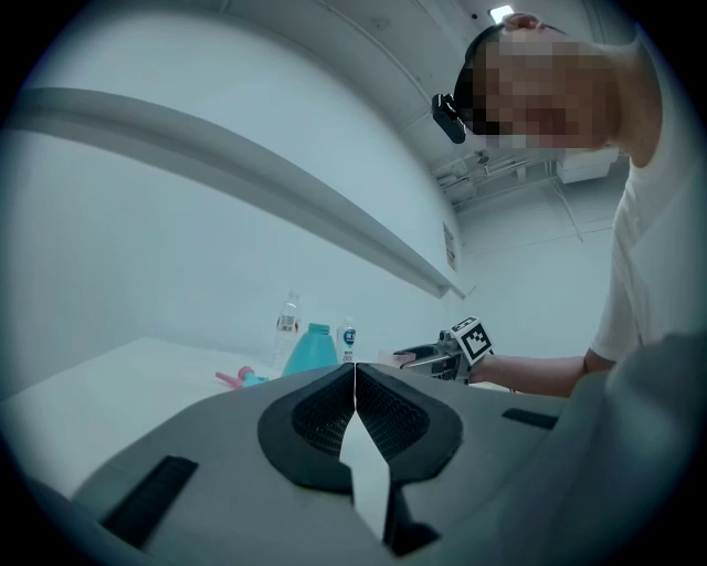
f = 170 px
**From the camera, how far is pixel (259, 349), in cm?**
Pixel (259, 349) is at a depth of 54.4 centimetres.

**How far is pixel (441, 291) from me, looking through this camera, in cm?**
The range from the camera to pixel (441, 291) is 180.3 centimetres.

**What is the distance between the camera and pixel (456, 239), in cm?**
Pixel (456, 239) sits 215.6 centimetres from the camera.

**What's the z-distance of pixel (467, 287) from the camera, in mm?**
From the lens, pixel (467, 287) is about 2138 millimetres away.

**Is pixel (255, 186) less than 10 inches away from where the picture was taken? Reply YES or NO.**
NO

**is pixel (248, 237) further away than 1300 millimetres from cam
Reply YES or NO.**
NO

